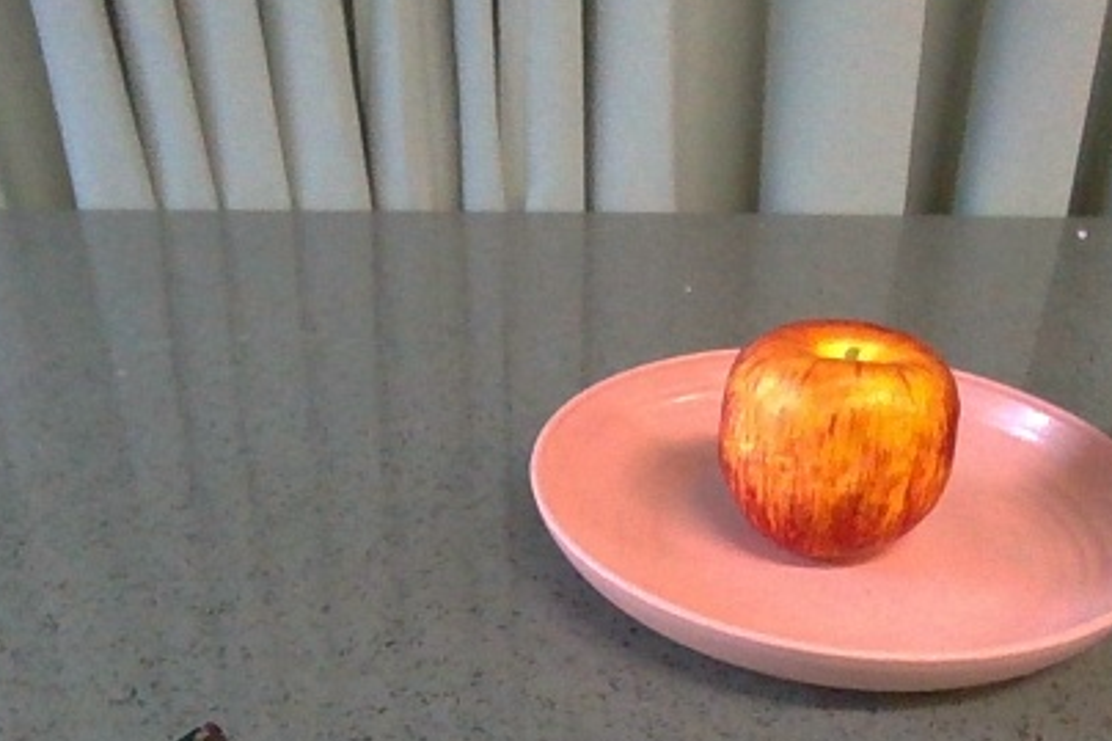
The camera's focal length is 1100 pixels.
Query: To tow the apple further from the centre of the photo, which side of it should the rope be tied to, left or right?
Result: right
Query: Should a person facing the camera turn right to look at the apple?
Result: no
